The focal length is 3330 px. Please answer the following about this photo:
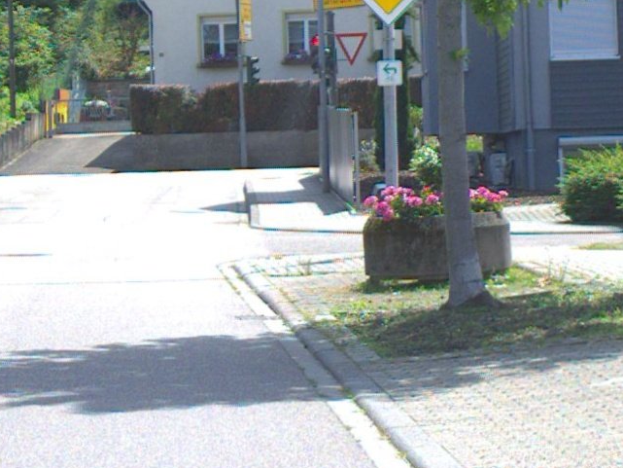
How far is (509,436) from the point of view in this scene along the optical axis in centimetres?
1548

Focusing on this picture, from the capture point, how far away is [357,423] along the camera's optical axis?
16717mm

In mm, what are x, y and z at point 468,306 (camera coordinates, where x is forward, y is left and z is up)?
(23172, -1090, -497)

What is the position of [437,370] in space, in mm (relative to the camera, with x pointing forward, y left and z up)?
(19190, -725, -776)

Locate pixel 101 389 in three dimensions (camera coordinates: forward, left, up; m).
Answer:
(18.74, 1.18, -0.87)

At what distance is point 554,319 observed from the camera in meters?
21.5

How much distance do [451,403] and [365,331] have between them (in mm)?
5214

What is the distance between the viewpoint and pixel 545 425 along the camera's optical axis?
1581 centimetres

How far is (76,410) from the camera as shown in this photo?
17.5m

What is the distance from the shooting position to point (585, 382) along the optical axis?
58.4ft

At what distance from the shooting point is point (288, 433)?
637 inches

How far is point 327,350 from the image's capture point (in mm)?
21363

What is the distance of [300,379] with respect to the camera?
62.9 feet
